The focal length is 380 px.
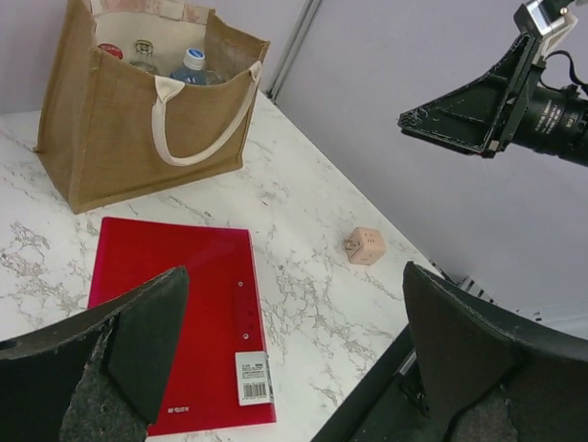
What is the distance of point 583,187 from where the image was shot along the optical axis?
70.1 cm

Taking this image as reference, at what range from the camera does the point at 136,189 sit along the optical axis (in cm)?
62.7

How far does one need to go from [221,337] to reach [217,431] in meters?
0.120

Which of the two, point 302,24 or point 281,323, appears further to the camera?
point 302,24

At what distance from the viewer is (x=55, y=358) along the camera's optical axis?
0.070 m

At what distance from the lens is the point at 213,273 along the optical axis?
0.598m

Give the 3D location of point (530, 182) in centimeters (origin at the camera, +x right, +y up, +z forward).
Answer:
(48.3, 7.8, 75.7)

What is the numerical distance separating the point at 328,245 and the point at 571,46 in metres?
0.547

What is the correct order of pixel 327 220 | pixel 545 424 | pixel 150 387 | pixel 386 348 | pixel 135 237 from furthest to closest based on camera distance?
pixel 327 220 > pixel 386 348 > pixel 135 237 > pixel 150 387 > pixel 545 424

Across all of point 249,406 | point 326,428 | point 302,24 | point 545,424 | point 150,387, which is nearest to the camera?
point 545,424

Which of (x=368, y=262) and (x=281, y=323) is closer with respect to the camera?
(x=281, y=323)

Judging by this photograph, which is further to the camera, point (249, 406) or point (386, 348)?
point (386, 348)

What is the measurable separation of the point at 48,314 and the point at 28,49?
1.349 feet

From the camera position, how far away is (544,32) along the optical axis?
34.2 cm

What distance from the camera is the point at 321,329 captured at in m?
0.627

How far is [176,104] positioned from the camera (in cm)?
48.6

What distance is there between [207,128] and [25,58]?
0.312m

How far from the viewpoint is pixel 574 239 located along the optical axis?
29.10 inches

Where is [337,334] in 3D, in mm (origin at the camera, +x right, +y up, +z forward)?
(74, -192, 635)

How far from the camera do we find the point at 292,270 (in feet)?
2.231

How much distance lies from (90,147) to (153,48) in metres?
0.228

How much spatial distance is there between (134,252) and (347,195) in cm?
51.0

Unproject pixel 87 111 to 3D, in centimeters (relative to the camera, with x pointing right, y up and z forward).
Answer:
(-25.3, 13.4, 45.9)
